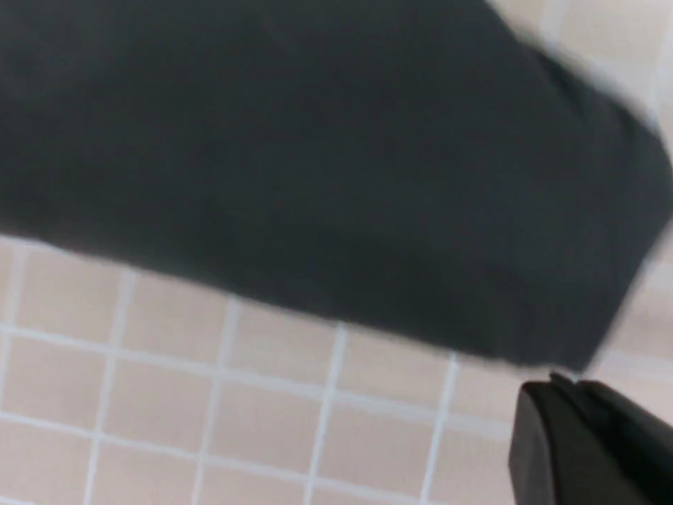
Estimate depth: the point at column 314, row 423. Report lengths in m. 0.265
depth from camera for the point at column 276, row 337
Report lengths in m. 0.264
So how far away from us is the point at column 7, row 292 in this picture? Report lengths in m. 0.272
Camera-to-point at column 660, row 34 range? Report lengths in m. 0.243
Depth to the point at column 167, row 442, please. Report lengths in m. 0.271
